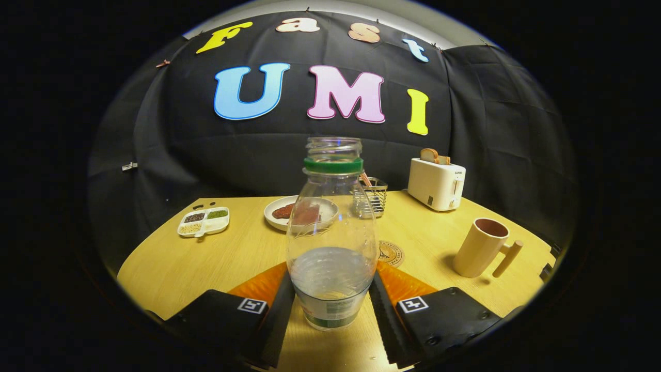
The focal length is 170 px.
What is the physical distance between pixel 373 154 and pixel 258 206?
20.49 inches

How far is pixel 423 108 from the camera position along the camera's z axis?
0.757 metres

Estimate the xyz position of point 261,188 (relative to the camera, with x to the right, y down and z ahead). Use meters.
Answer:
(-0.282, -0.020, 0.605)

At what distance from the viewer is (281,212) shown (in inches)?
17.27

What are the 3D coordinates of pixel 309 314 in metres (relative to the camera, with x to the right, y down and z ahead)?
(-0.022, 0.125, 0.111)

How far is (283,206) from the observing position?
473 mm

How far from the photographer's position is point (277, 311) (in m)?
0.067

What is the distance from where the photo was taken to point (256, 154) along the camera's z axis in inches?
22.00

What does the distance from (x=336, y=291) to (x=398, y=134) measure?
81.7cm

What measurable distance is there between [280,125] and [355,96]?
0.342 m

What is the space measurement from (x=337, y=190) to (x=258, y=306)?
0.279 feet

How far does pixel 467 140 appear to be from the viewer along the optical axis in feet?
2.760

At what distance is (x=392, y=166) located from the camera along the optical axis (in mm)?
757

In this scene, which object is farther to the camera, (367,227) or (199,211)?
(199,211)

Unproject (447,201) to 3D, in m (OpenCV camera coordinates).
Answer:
(0.360, 0.031, 0.456)

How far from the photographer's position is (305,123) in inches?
22.78

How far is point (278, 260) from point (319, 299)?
0.192 meters

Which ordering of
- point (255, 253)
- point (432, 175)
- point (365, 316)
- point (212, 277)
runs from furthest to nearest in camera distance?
point (432, 175) → point (255, 253) → point (212, 277) → point (365, 316)

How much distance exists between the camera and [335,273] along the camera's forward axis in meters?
0.088

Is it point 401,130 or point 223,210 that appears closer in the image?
point 223,210

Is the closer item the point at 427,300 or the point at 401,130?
the point at 427,300

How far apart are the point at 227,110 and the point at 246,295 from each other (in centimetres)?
67.1

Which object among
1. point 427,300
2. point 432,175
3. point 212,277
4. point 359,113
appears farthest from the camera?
point 359,113
